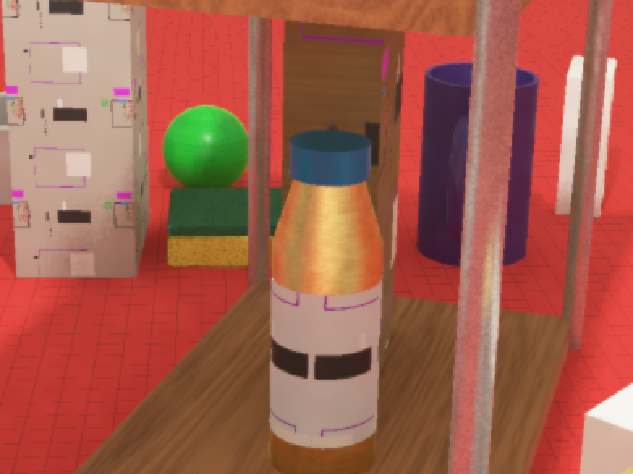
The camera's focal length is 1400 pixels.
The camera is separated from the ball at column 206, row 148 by 89.2 centimeters.
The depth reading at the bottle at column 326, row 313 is 51.9 centimeters.
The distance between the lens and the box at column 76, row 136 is 75.2 centimeters.
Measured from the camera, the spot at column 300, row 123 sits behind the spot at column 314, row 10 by 18.4 centimeters.
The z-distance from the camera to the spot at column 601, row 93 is 65.6 centimeters.
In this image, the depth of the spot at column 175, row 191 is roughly 84.7 centimeters.
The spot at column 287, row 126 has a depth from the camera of 55.8 centimeters.
